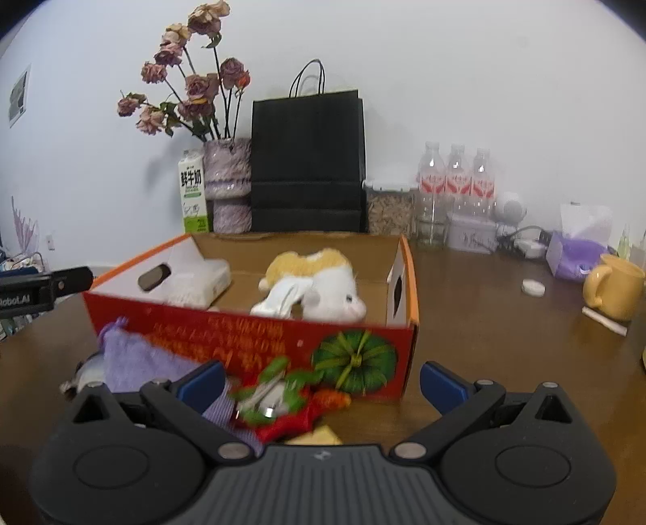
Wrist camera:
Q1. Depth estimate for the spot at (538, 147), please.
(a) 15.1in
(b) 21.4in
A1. (b) 21.4in

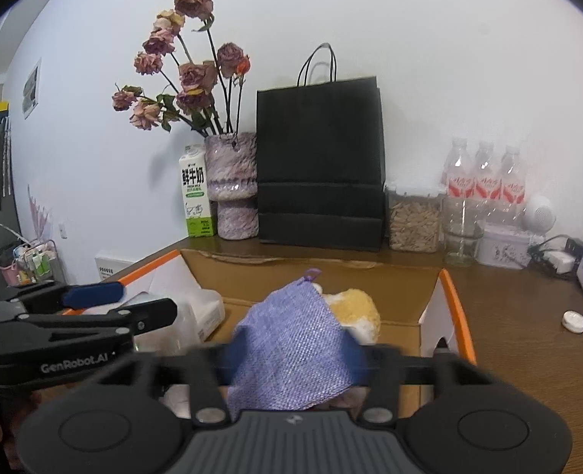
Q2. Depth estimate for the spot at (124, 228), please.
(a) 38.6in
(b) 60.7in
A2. (a) 38.6in

